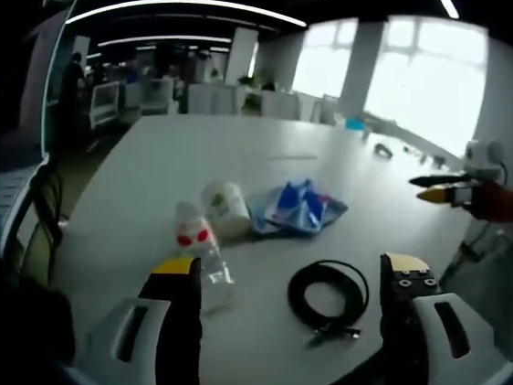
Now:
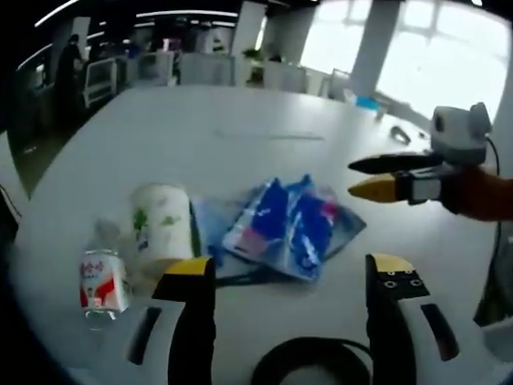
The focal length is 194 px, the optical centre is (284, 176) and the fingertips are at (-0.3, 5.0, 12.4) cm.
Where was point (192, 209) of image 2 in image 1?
[243, 197]
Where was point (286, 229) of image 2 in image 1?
[298, 210]
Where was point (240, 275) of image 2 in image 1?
[275, 232]
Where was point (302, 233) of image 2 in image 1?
[308, 211]
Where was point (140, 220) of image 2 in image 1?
[217, 200]
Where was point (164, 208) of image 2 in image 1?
[233, 193]
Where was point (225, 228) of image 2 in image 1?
[262, 209]
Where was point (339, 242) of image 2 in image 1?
[330, 217]
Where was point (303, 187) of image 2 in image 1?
[306, 186]
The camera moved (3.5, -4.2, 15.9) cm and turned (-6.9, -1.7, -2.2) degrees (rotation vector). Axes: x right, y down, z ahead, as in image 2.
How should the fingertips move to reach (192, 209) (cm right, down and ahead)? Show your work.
Match in image 1: (243, 197)
Lens distortion: too large to triangulate
Depth by eye ~ 19.4 cm
Right of the camera ~ -10.2 cm
Down from the camera ~ 3.7 cm
From the fingertips = (right, down, depth) - fingertips = (-10.2, 3.7, 19.4) - (-0.3, 5.0, 12.4) = (-9.9, -1.3, 7.0) cm
Between the fingers? no
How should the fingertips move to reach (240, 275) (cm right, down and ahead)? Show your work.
Match in image 1: (275, 232)
Lens distortion: too large to triangulate
Depth by eye ~ 16.9 cm
Right of the camera ~ -4.3 cm
Down from the camera ~ 9.7 cm
From the fingertips = (right, down, depth) - fingertips = (-4.3, 9.7, 16.9) - (-0.3, 5.0, 12.4) = (-4.0, 4.7, 4.5) cm
Between the fingers? no
